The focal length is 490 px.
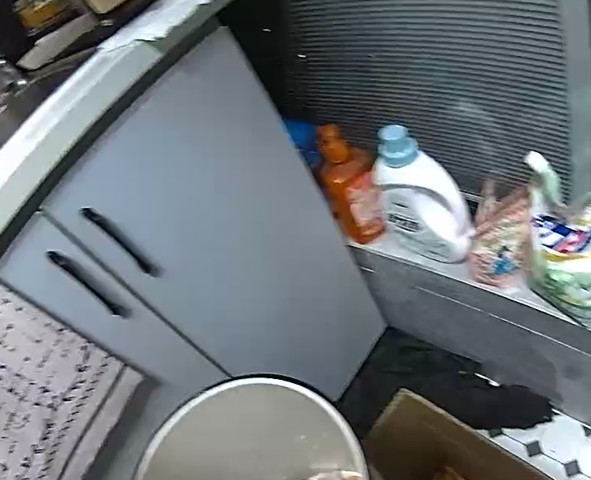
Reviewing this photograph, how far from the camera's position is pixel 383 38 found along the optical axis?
0.663m

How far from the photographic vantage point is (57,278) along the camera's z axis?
50.1 cm

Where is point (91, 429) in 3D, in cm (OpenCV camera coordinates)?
(-26.0, 22.9, 53.9)

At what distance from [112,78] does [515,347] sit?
31.50 inches

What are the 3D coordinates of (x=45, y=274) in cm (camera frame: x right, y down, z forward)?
(-27.7, 2.5, 49.0)

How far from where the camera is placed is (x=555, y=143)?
0.613 m

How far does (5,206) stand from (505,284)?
2.352ft

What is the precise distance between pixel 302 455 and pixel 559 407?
2.214ft

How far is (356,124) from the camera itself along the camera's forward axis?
844 millimetres

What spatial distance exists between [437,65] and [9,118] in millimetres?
674

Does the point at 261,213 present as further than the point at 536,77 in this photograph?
Yes

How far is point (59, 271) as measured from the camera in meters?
0.503

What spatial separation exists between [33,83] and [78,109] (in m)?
0.376

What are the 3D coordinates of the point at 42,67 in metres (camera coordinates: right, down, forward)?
(-0.422, -0.328, 0.729)

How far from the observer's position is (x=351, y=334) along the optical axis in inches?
39.77

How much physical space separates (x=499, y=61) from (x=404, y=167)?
222 millimetres

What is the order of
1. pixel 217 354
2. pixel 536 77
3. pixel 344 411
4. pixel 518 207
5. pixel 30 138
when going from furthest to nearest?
pixel 344 411
pixel 217 354
pixel 518 207
pixel 536 77
pixel 30 138

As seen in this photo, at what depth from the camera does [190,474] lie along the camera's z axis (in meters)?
0.448

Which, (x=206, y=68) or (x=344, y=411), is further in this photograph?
(x=344, y=411)

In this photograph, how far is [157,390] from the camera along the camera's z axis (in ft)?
2.114

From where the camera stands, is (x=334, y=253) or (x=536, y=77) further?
(x=334, y=253)

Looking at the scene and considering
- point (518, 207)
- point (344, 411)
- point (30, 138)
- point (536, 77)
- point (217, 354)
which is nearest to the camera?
point (30, 138)

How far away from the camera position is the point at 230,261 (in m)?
0.701
